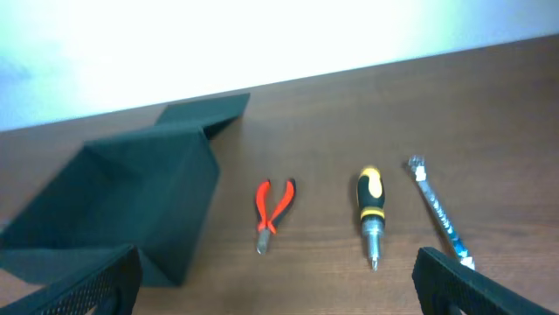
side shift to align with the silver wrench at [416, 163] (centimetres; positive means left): -18
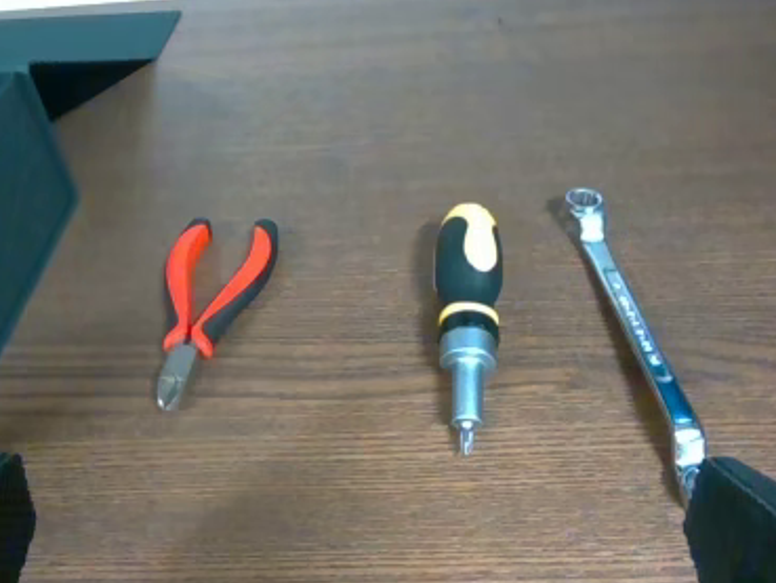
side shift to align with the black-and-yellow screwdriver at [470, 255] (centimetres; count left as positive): -5
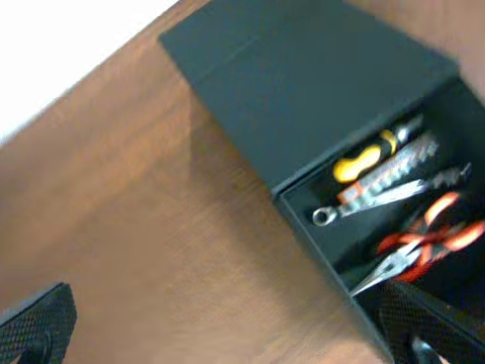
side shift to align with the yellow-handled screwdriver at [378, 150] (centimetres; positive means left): -15
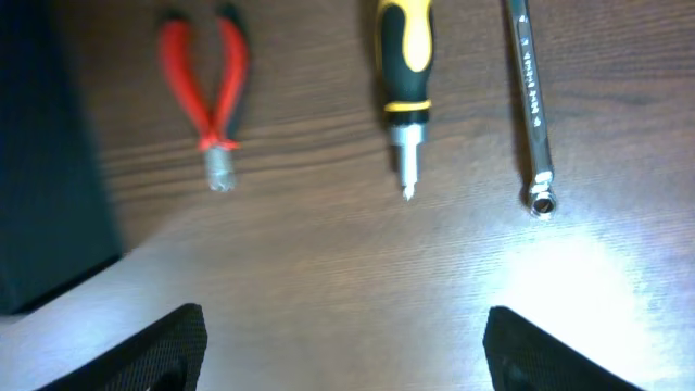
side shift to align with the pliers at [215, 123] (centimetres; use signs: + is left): +8
